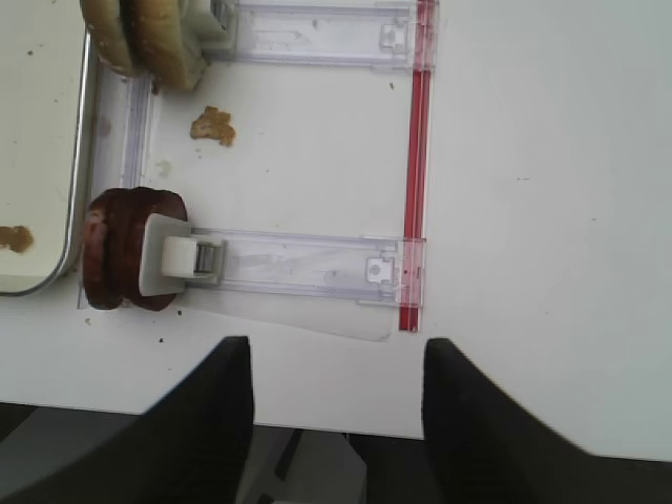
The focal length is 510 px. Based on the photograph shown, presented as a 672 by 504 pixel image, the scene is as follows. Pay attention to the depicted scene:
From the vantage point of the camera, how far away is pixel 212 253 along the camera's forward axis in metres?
0.277

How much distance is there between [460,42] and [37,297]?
282 mm

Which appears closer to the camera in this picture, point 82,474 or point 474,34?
point 82,474

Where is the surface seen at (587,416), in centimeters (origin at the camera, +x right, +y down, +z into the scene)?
(13.1, 9.5, 27.4)

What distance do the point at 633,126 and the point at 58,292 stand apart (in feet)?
1.101

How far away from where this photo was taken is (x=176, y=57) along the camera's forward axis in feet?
0.801

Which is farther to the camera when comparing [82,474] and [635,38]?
[635,38]

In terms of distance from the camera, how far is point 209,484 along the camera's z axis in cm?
8.6

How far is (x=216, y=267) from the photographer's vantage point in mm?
281

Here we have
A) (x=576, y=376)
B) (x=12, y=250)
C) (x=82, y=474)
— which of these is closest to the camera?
(x=82, y=474)

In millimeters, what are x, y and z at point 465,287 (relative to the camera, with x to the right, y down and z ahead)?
(70, 28, 283)

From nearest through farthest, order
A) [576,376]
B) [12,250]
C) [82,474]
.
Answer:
[82,474] < [576,376] < [12,250]

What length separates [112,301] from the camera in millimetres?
252

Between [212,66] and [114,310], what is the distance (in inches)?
5.96

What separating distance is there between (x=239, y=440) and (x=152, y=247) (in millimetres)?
153

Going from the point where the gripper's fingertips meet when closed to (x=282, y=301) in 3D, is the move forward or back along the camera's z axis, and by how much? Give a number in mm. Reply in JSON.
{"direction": "forward", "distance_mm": 168}

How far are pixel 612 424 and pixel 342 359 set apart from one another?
146 mm

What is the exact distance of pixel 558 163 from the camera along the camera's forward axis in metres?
0.285

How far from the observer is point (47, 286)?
29.6cm

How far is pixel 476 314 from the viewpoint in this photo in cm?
28.1

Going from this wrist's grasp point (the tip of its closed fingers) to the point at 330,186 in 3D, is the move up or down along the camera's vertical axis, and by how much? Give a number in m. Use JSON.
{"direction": "up", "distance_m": 0.061}

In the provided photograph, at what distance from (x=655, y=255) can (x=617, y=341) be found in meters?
0.051

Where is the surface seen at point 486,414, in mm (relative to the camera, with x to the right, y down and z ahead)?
(24, 29, 83)

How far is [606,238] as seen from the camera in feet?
0.920

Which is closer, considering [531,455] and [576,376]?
[531,455]

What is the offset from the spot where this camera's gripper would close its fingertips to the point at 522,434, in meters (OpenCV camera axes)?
(0.028, -0.003, -0.042)

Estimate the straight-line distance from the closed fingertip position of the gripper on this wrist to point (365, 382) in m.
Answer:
0.170
